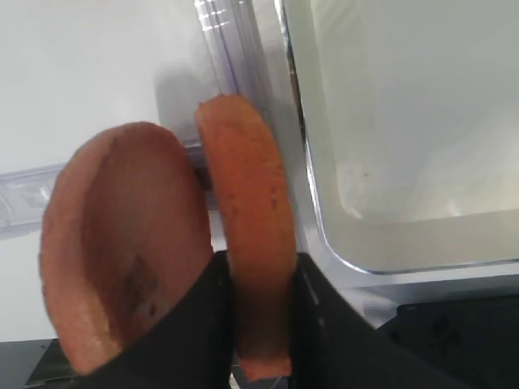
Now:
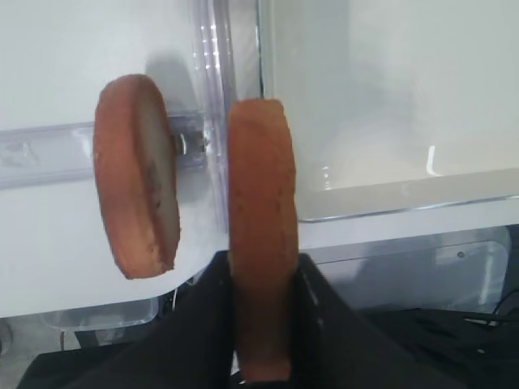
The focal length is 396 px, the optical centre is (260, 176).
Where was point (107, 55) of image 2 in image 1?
[107, 78]
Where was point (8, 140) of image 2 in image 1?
[27, 180]
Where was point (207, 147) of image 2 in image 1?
hidden
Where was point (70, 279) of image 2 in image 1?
hidden
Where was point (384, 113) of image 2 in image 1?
[501, 118]
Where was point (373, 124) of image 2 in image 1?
[482, 134]
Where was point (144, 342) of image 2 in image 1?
on the gripper
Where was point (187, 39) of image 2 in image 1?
[200, 46]
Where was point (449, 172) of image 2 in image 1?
out of view
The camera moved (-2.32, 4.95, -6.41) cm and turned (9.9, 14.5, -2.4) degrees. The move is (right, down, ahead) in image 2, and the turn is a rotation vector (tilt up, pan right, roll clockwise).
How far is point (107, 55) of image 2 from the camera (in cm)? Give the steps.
In image 1: (107, 78)
Lens distortion: small
Without the rotation = (107, 78) rotated by (-9.9, -14.5, 2.4) degrees = (-13, 131)
Parallax in x = -13 - 107 = -120 px
Pixels from centre = -13 - 260 = -273 px
Depth = (focal length · move right - pixels from centre · move ahead) / parallax = (396 · (-2.32) - (-273) · (-6.41)) / (-120) = (-918.72 - 1749.93) / (-120) = -2668.65 / (-120) = 22.2 cm
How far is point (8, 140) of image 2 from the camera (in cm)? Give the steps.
In image 1: (27, 180)
Lens distortion: small
Without the rotation = (27, 180) rotated by (-9.9, -14.5, 2.4) degrees = (-143, 244)
Parallax in x = -143 - 8 = -151 px
Pixels from centre = -143 - 260 = -403 px
Depth = (focal length · move right - pixels from centre · move ahead) / parallax = (396 · (-2.32) - (-403) · (-6.41)) / (-151) = (-918.72 - 2583.23) / (-151) = -3501.95 / (-151) = 23.2 cm
